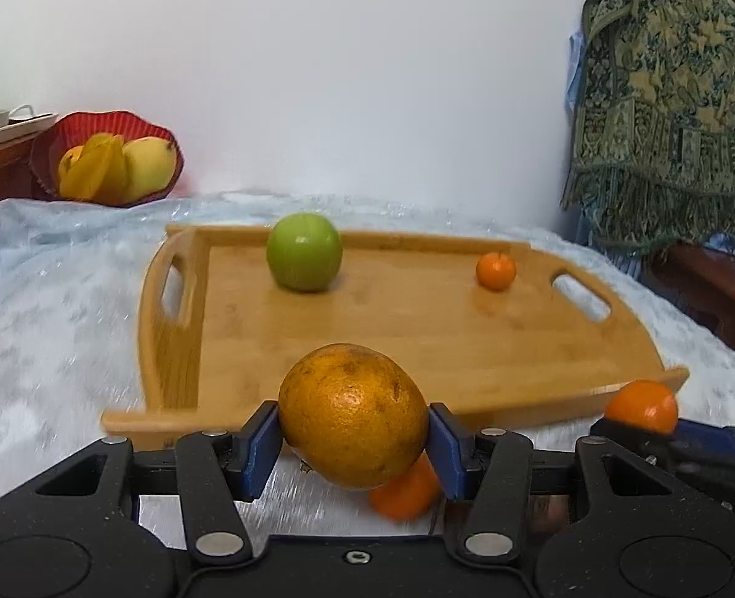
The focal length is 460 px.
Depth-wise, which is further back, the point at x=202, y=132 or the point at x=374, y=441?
point at x=202, y=132
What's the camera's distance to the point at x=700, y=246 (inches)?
30.4
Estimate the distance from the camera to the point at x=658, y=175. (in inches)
29.6
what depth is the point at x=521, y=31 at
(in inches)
27.7
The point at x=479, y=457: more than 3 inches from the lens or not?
Yes
